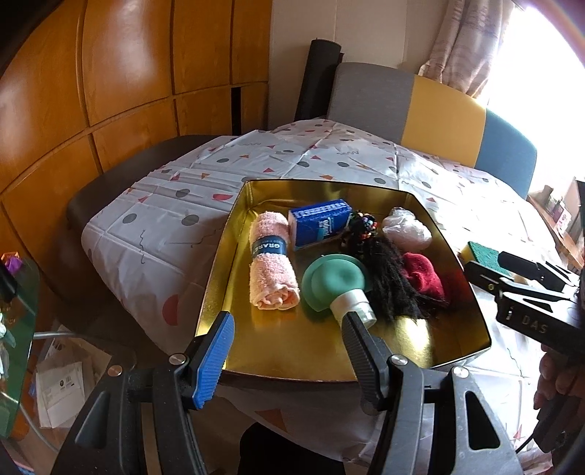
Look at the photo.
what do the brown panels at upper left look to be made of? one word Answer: Wood
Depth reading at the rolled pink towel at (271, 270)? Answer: 21.4 cm
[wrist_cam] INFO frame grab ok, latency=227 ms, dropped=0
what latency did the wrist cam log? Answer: 227 ms
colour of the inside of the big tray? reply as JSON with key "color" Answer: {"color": "gold"}
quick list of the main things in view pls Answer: bed, patterned sheet, tray of small items, headboard, curtain, wood panels, black gripper parts
